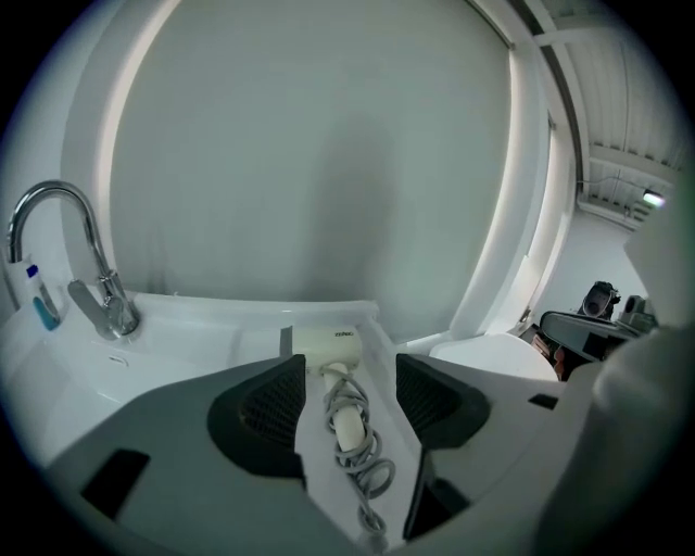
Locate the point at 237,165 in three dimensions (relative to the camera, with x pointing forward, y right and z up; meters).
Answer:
(0.282, -0.249, 0.248)

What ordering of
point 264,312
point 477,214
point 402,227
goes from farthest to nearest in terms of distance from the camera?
point 477,214, point 402,227, point 264,312

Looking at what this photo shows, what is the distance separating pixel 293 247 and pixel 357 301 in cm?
21.5

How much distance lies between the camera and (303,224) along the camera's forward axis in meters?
0.40

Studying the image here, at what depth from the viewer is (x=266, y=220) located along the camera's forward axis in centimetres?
36.0

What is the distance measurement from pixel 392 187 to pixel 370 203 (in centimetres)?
8.5

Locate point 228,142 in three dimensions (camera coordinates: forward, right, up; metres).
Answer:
(0.251, -0.266, 0.296)

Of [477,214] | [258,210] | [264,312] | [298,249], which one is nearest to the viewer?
[264,312]

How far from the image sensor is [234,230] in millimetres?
340

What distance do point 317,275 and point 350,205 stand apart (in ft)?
0.70

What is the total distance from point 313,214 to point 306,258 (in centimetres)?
12.0

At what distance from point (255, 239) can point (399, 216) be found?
41.1 cm

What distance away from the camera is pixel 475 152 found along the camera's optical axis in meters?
0.47

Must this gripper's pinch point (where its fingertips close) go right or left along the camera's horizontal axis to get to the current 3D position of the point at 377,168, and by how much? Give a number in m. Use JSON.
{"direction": "right", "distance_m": 0.068}

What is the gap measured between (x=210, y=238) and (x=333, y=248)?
12.68 inches

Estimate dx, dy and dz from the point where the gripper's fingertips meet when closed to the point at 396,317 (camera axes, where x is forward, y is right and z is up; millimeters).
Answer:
(580, 201, -127)

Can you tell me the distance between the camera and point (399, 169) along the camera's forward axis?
0.41 m

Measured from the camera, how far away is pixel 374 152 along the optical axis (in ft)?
1.21

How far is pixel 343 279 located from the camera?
50.7cm

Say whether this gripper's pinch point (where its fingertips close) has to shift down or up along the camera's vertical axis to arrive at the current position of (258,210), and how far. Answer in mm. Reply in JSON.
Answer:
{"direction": "up", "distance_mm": 210}

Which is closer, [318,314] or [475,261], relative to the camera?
[318,314]

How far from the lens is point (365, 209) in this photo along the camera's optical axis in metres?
0.43

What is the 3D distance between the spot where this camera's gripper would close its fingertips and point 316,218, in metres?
0.36

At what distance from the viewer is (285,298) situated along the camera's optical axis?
0.46 metres

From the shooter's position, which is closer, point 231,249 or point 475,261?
point 231,249

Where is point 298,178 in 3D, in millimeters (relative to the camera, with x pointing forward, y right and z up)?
(343, -120, 231)

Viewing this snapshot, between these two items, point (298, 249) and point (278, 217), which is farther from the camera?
point (298, 249)
